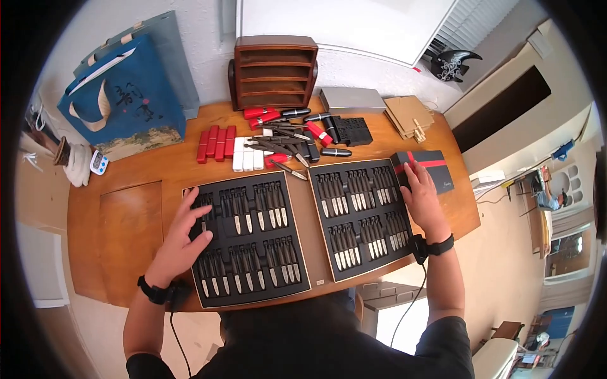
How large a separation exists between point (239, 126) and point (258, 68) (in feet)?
0.492

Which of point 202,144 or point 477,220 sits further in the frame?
point 477,220

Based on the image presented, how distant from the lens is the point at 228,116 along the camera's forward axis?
42.1cm

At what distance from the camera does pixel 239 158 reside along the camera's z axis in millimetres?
382

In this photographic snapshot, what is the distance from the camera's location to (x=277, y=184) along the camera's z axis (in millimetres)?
388

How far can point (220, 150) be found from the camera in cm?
37.7

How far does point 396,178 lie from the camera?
0.458 meters

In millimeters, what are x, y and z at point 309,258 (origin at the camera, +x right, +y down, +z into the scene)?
(-8, 123, 368)

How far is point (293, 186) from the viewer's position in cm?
40.1

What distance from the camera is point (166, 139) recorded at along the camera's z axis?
13.59 inches

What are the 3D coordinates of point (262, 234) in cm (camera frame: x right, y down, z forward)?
(-9.6, 7.5, 35.7)

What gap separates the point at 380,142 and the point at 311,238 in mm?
318

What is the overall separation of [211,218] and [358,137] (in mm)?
388

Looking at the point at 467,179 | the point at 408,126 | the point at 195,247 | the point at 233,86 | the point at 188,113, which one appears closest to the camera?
the point at 195,247

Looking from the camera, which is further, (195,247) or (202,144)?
(202,144)

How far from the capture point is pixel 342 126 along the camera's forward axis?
456 millimetres

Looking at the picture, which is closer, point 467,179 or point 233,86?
point 233,86

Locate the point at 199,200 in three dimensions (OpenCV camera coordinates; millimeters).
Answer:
(-229, 9, 346)

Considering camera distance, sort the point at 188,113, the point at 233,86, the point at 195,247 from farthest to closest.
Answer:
the point at 188,113
the point at 233,86
the point at 195,247

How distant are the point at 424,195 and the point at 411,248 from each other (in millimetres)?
130

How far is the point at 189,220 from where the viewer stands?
285mm

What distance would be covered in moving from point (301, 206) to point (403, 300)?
2.096 ft

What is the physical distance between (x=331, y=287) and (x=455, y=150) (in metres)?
0.685
